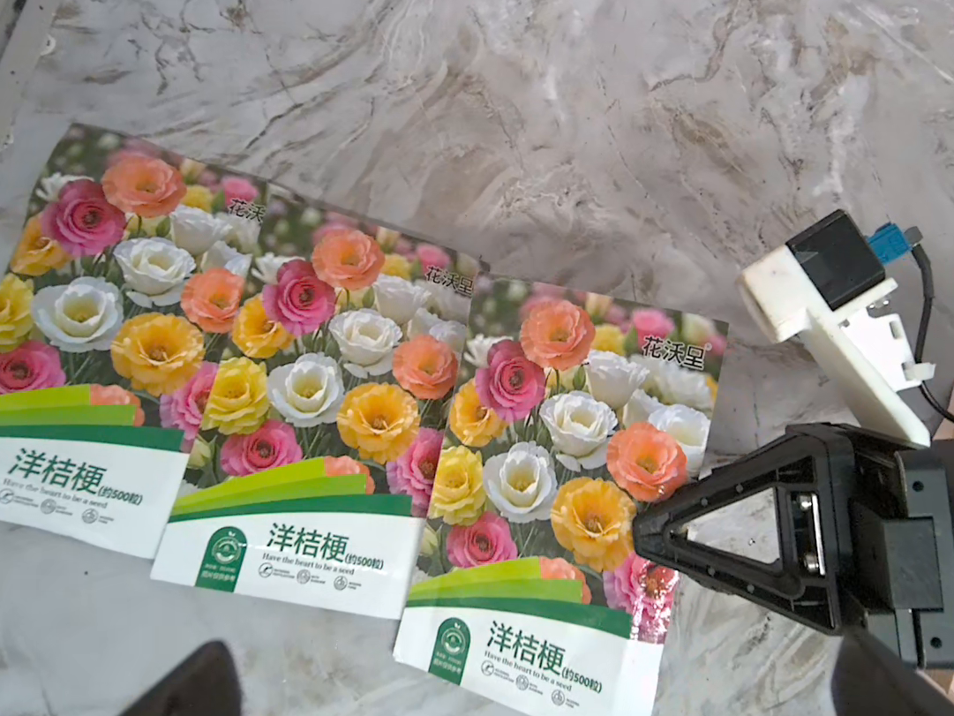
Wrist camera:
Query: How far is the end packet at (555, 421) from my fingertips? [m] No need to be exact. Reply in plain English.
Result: Straight-line range from the fingertips to the end packet: 0.18 m.
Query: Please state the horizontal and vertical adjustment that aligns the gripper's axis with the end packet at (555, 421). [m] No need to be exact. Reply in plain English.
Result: To center the end packet at (555, 421) on the tool axis, the gripper moves 0.01 m to the right and 0.07 m down.
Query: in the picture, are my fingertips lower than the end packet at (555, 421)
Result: Yes.
